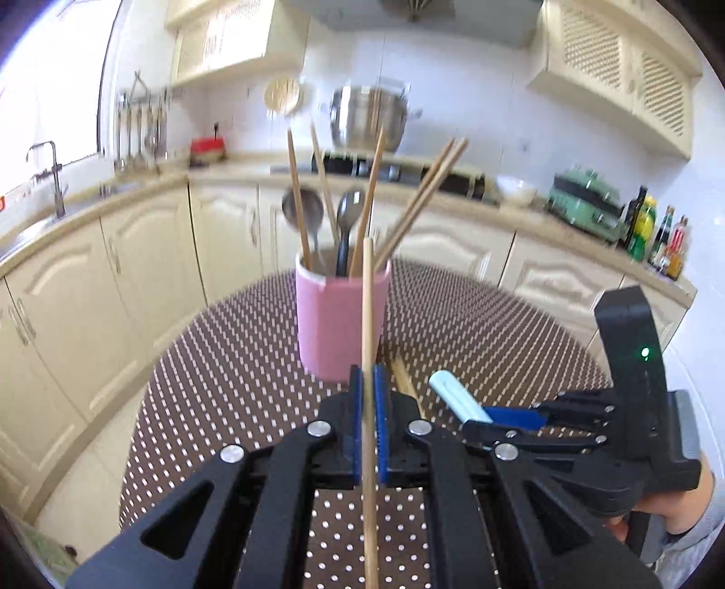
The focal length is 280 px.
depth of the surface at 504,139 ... 0.956m.
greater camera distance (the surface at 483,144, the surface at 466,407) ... The surface at 483,144.
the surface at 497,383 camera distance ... 0.277m.
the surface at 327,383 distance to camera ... 0.263m.
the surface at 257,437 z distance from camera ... 0.200m.
